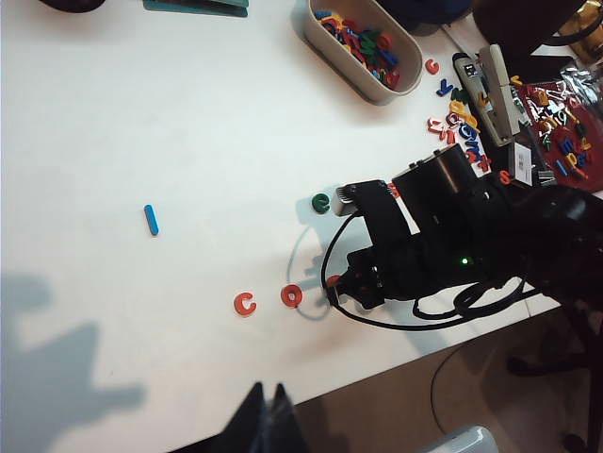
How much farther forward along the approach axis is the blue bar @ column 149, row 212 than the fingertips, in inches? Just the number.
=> 12.7
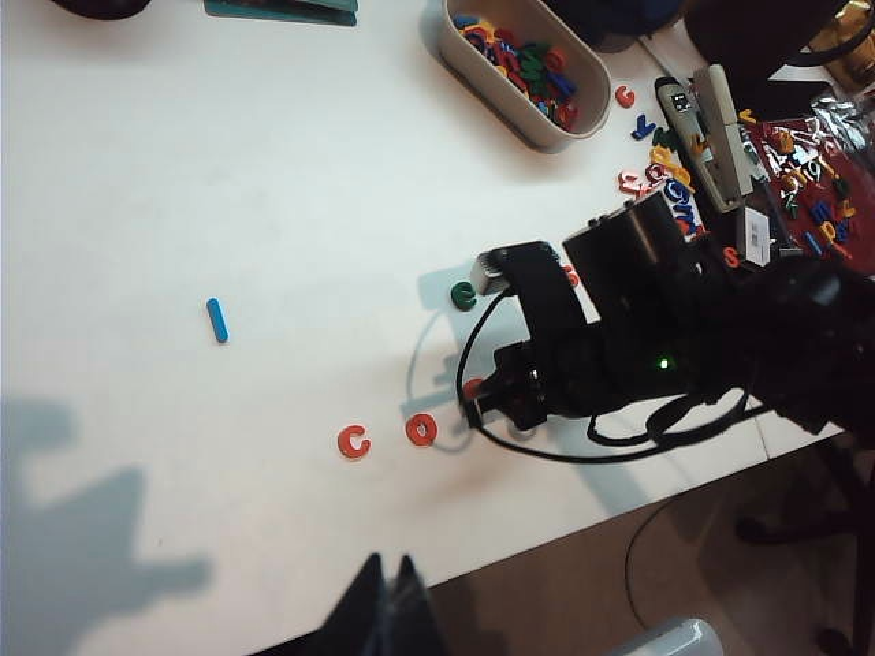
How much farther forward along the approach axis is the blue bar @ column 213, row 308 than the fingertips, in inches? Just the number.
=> 12.7
